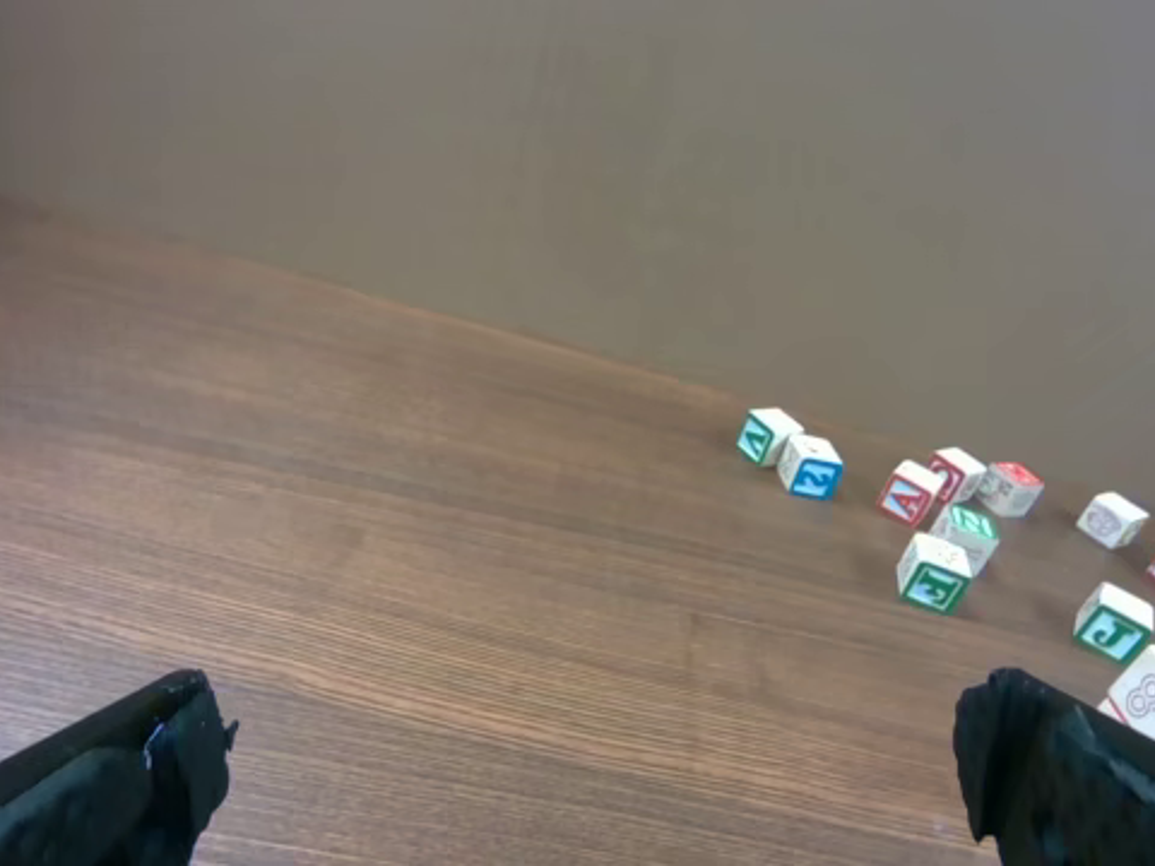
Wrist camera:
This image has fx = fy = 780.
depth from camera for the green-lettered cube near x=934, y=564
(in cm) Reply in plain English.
The z-distance from the camera to the green-lettered cube near x=934, y=564 is 43.9 centimetres.
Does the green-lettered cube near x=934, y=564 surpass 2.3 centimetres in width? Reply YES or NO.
YES.
